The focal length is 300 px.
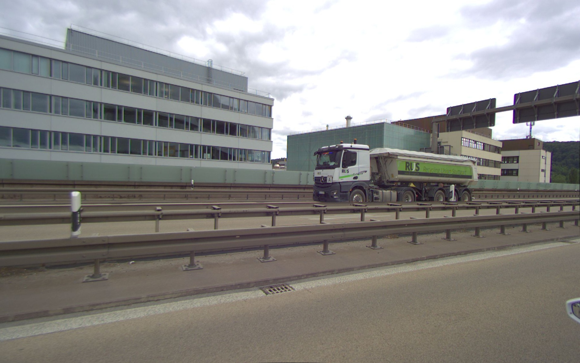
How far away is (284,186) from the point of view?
23006 mm

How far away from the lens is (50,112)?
31593 millimetres

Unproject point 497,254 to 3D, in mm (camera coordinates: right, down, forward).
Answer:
(4554, 1504, 6604)

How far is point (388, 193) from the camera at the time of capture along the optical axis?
54.0 ft

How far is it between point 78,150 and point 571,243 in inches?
1598

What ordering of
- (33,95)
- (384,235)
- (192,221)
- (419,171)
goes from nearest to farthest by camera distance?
1. (384,235)
2. (192,221)
3. (419,171)
4. (33,95)

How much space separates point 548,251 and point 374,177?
928 cm

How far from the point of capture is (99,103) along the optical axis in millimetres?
34734

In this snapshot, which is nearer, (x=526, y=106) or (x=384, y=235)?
(x=384, y=235)

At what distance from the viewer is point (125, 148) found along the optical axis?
147ft

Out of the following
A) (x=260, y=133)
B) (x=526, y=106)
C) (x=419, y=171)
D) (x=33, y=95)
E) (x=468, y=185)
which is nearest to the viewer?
(x=419, y=171)

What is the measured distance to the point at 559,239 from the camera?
8578 millimetres

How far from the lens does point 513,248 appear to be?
7.28 meters

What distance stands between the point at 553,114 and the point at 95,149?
44.3 m

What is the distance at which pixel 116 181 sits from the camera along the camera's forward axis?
17617 mm

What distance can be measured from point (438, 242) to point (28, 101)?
39.6 metres

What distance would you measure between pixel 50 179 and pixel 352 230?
57.9ft

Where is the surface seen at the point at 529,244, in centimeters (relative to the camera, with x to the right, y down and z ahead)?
(619, 153, 778)

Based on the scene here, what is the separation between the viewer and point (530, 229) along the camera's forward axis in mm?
9771

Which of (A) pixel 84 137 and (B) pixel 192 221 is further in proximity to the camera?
(A) pixel 84 137

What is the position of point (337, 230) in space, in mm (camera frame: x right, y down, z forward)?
(883, 886, 5846)

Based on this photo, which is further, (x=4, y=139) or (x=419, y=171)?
(x=4, y=139)

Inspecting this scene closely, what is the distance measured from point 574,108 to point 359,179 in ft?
61.9
